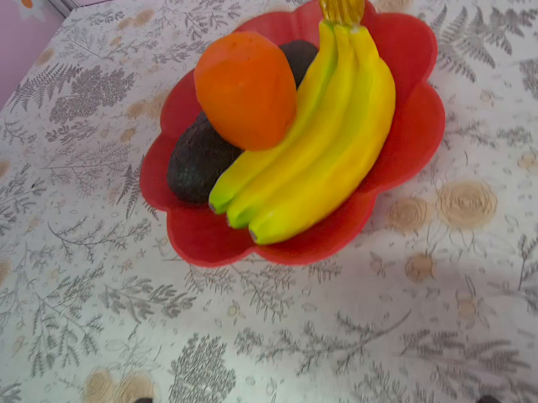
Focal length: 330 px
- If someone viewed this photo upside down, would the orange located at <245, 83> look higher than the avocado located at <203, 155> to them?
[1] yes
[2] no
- 2
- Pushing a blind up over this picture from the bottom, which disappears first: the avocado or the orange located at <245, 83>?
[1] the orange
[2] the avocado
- 2
